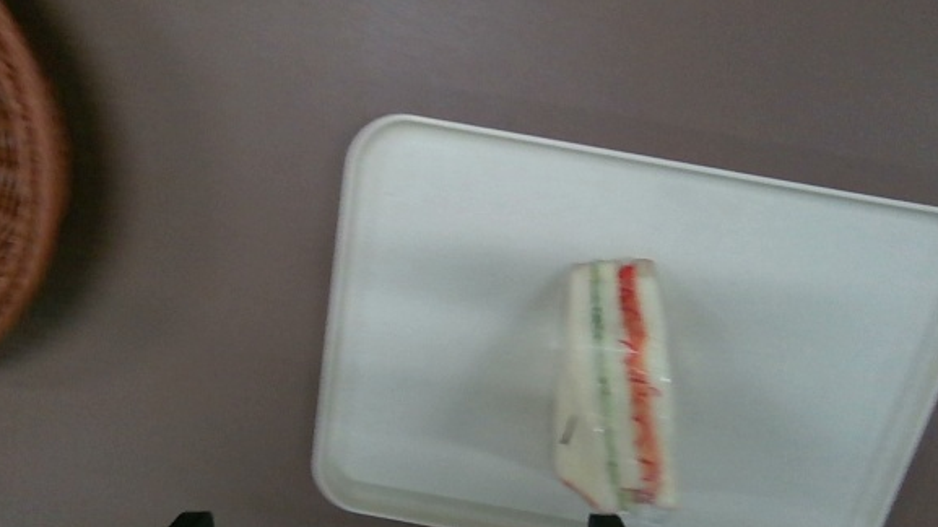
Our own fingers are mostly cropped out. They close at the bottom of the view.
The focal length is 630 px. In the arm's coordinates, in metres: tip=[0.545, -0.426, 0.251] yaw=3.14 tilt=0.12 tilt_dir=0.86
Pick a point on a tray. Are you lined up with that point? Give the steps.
Tray: at (449, 280)
Spot straight below the gripper: (462, 302)
Offset right in the picture ≈ -0.008 m
Offset up in the picture ≈ 0.014 m
Picture right, in the arm's axes = (cos(yaw), sin(yaw)) = (cos(3.14), sin(3.14)) = (-1.000, 0.002)
Picture up, in the arm's axes = (-sin(yaw), cos(yaw)) = (-0.002, -1.000)
Move = offset right × picture right + offset up × picture up = -0.008 × (-1.000, 0.002) + 0.014 × (-0.002, -1.000) = (0.008, -0.014) m
Goal = tip + move = (0.545, -0.426) + (0.008, -0.014) = (0.553, -0.440) m
Distance to move = √(0.008² + (-0.014)²) = 0.016 m
Lined up (within 0.02 m)? 0.016 < 0.02, so yes
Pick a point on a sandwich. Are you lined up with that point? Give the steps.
Sandwich: at (618, 384)
Spot straight below the gripper: (462, 302)
Offset right in the picture ≈ 0.091 m
Offset up in the picture ≈ -0.037 m
Picture right, in the arm's axes = (cos(yaw), sin(yaw)) = (cos(3.14), sin(3.14)) = (-1.000, 0.002)
Picture up, in the arm's axes = (-sin(yaw), cos(yaw)) = (-0.002, -1.000)
Move = offset right × picture right + offset up × picture up = 0.091 × (-1.000, 0.002) + (-0.037) × (-0.002, -1.000) = (-0.091, 0.037) m
Goal = tip + move = (0.545, -0.426) + (-0.091, 0.037) = (0.454, -0.389) m
Distance to move = √((-0.091)² + 0.037²) = 0.098 m
Lined up (within 0.02 m)? 0.098 ≥ 0.02, so no
